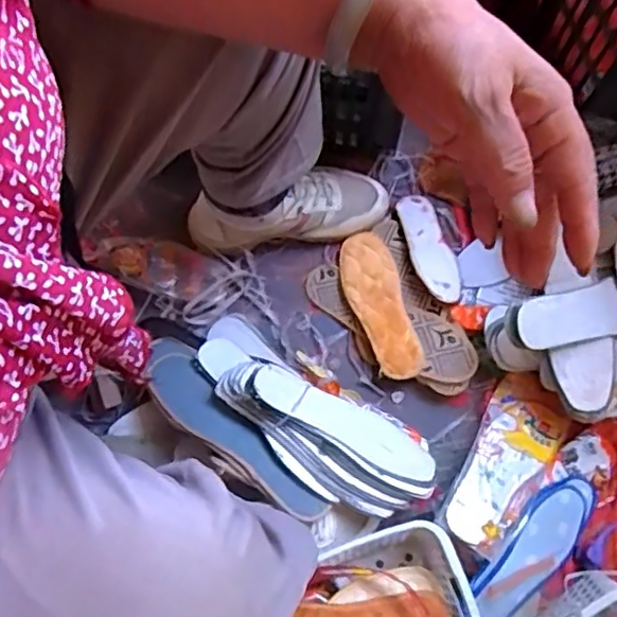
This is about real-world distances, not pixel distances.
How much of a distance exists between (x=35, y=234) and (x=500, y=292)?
620 millimetres

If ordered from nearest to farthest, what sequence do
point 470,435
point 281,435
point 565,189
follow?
point 565,189 < point 281,435 < point 470,435

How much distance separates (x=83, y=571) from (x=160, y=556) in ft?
0.115

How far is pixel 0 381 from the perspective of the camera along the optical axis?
277 millimetres

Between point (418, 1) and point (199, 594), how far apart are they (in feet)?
0.931

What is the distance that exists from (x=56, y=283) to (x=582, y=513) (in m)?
0.652

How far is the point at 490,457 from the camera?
2.394 ft

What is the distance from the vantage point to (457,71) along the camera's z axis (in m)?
0.271

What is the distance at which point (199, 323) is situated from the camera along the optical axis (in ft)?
2.609

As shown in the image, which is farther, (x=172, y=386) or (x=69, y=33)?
(x=172, y=386)

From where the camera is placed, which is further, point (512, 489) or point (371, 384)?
point (371, 384)

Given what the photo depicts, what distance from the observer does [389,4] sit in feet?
0.945

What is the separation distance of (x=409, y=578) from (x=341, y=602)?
7.5cm

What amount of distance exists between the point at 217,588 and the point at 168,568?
25 mm

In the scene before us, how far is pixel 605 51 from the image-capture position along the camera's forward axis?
70.2cm

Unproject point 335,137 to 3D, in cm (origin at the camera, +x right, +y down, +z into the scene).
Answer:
(3.4, -21.3, 81.4)

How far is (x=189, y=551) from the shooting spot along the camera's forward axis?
311 mm

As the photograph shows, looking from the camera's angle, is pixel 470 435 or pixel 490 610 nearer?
pixel 490 610

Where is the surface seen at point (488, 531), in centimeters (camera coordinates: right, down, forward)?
(19.0, 23.6, 69.2)

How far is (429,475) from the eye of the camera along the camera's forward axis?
2.353 ft

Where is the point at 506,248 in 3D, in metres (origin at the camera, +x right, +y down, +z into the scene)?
(0.103, -0.031, 0.340)

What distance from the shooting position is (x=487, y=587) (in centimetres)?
68.5

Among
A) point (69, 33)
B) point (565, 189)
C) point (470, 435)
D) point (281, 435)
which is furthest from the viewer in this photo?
point (470, 435)
